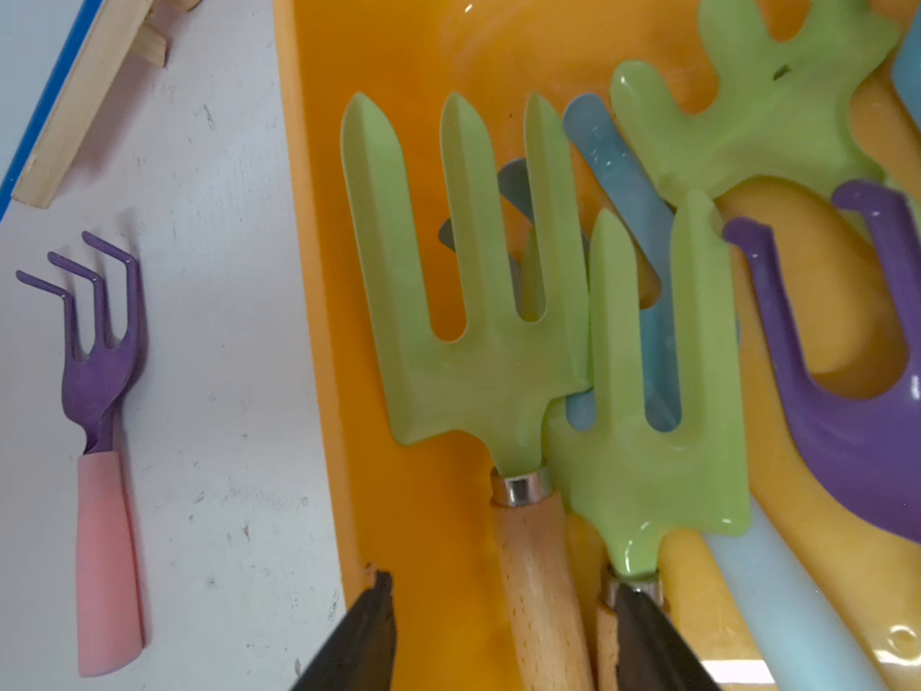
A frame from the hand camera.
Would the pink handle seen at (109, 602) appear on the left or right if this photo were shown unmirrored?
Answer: left
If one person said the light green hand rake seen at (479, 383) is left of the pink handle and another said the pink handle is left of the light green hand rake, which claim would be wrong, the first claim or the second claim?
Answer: the first claim
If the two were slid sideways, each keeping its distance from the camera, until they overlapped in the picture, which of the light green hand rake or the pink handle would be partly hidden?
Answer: the pink handle
